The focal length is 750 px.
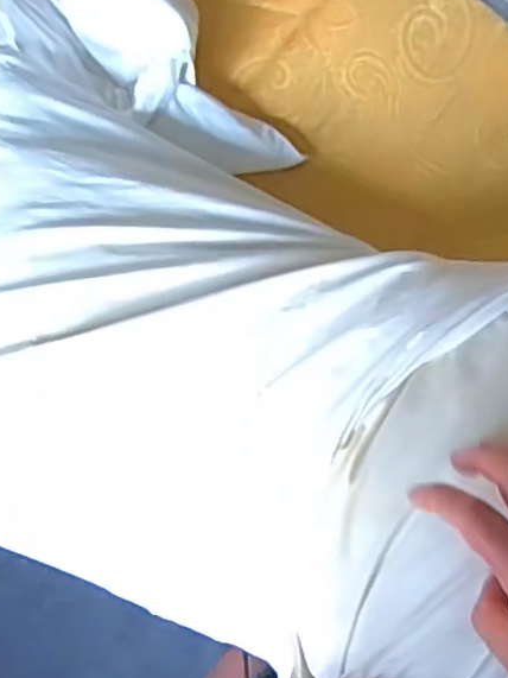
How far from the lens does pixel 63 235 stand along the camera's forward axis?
609 mm

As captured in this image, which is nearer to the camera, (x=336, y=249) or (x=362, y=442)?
(x=362, y=442)

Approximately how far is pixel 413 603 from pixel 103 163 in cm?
42.2

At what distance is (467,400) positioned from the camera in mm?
460

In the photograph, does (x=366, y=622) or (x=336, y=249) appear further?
(x=336, y=249)

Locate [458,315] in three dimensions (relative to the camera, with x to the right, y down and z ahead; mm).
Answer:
(137, -14, 498)

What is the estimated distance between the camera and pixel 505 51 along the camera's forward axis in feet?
2.337

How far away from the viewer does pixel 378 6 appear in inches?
28.62

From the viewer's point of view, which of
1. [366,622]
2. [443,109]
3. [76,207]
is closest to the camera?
[366,622]

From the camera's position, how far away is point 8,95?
0.675 meters

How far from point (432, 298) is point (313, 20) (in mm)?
345

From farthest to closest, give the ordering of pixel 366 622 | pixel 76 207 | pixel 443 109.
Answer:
pixel 443 109 > pixel 76 207 > pixel 366 622

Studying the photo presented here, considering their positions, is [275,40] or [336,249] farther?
[275,40]

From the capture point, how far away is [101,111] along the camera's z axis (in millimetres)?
681

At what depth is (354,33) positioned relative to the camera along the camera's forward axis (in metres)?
0.728

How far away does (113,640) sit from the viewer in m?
1.201

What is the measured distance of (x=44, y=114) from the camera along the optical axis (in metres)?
0.665

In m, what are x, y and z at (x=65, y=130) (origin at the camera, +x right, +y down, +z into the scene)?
(-0.152, -0.167, 0.658)

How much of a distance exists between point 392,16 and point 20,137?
13.79 inches

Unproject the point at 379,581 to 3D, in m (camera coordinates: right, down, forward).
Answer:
(0.077, 0.150, 0.446)

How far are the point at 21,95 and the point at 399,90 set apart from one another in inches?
13.03

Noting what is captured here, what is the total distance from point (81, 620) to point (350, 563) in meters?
0.877
